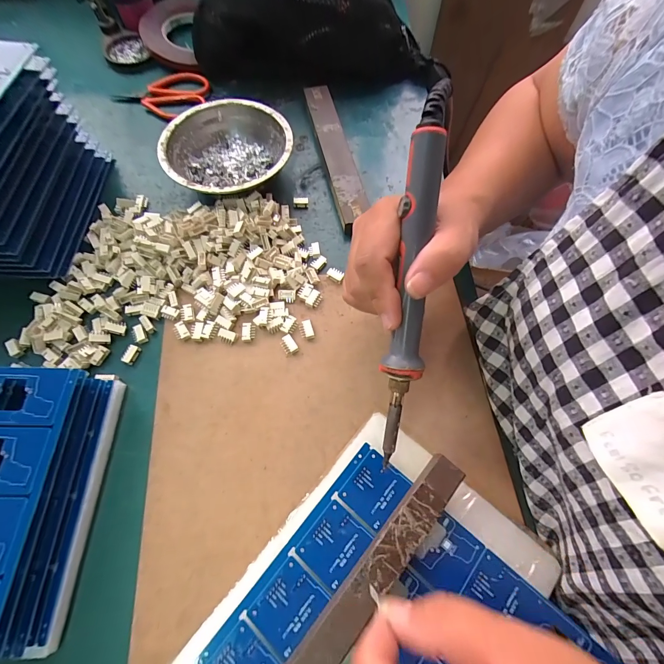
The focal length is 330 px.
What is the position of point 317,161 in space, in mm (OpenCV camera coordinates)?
(-16, -192, 376)

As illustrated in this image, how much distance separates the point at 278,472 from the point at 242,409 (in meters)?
0.056

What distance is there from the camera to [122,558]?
0.234 meters

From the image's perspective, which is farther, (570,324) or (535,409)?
(535,409)

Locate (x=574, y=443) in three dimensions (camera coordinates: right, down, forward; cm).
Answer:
(12.8, 5.9, 17.7)

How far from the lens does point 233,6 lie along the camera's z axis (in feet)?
1.130

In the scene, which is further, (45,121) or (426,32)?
(426,32)

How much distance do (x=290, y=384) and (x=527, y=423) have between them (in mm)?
171

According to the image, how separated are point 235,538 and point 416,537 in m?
0.121

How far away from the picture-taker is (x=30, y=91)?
0.299 meters

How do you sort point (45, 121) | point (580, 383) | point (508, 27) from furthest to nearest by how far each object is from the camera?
point (508, 27) → point (45, 121) → point (580, 383)

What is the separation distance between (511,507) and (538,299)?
5.96 inches

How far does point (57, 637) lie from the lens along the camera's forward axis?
0.205m

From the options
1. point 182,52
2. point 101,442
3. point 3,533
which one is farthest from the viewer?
point 182,52

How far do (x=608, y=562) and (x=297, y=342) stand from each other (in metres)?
0.233

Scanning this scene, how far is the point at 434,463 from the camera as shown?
21.6 cm

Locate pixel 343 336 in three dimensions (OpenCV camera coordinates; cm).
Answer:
(1.0, 0.4, 29.3)

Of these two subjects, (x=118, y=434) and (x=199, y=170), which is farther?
(x=199, y=170)

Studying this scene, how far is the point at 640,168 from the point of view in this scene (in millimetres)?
160

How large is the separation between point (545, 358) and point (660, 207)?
0.279 ft

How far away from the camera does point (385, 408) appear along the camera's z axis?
0.877 ft

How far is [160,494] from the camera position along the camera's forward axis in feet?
0.791

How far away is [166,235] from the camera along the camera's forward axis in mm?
302
